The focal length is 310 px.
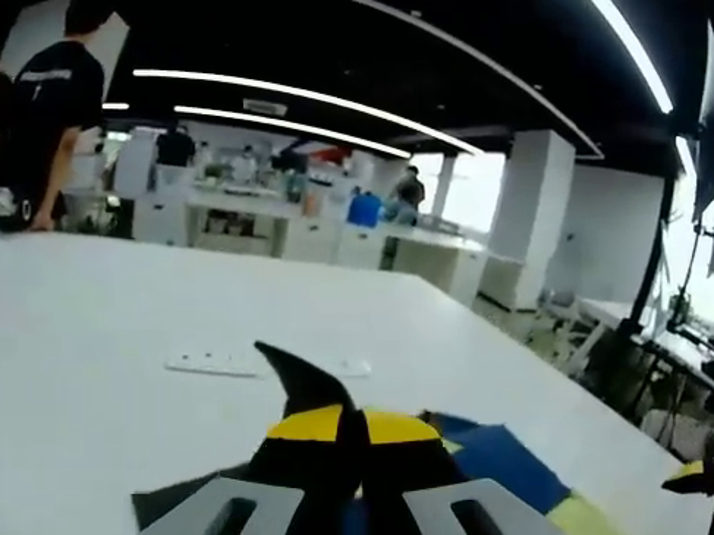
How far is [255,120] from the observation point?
530.1 cm

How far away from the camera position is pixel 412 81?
367.1 centimetres

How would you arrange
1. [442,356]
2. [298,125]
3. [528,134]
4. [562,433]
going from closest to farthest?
[562,433] → [442,356] → [528,134] → [298,125]

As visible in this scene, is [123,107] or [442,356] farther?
[123,107]

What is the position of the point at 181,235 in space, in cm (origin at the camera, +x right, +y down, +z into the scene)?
(-129.1, -24.6, 202.5)

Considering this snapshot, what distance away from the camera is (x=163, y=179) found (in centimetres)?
191.0

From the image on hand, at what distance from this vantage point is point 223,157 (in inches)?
189.26

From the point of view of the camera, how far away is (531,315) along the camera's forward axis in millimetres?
3667

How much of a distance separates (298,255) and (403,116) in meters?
3.842

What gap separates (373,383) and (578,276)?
4.468m

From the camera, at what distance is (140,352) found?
1.116 ft

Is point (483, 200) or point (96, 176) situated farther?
point (483, 200)

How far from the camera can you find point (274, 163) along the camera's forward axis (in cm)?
535.0

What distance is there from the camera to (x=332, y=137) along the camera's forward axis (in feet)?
18.676

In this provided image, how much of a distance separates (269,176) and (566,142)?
4.902 metres

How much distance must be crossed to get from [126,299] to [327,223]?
1976 millimetres

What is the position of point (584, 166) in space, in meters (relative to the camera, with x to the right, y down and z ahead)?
(3.559, -1.604, 3.727)
